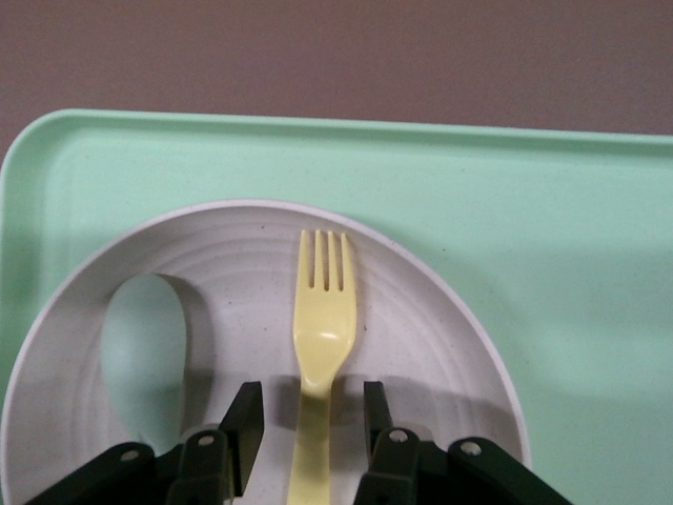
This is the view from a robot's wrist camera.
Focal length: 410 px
> Camera-to-surface at (447, 289) range?
a: 0.037 m
b: 0.263 m
c: 0.071 m
d: 0.137 m
d
> Measure the straight-line distance from the surface at (587, 115) to the tray at pixel (547, 201).
a: 0.017 m
b: 0.038 m
b
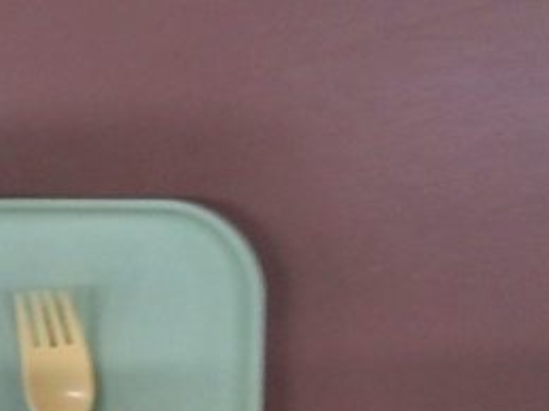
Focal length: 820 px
> Camera-to-surface at (143, 295) range?
a: 0.289 m
b: 0.633 m
a
> Measure the straight-line distance from the surface at (145, 386) to the surface at (244, 54).
a: 0.291 m
b: 0.122 m
c: 0.189 m
b
